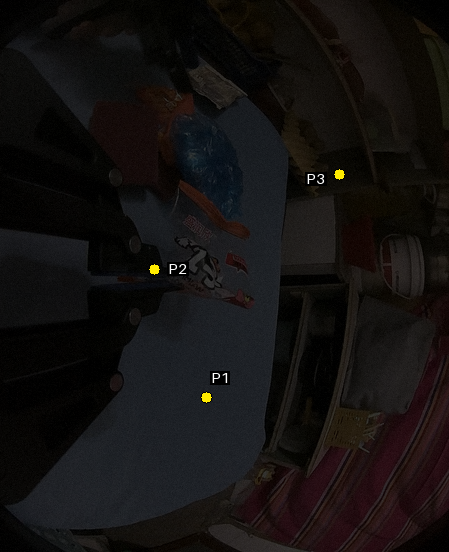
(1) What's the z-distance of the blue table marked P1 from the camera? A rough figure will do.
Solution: Approximately 214 mm.
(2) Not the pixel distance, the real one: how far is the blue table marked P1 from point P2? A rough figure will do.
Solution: approx 186 mm
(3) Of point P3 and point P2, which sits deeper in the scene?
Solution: Probably point P3.
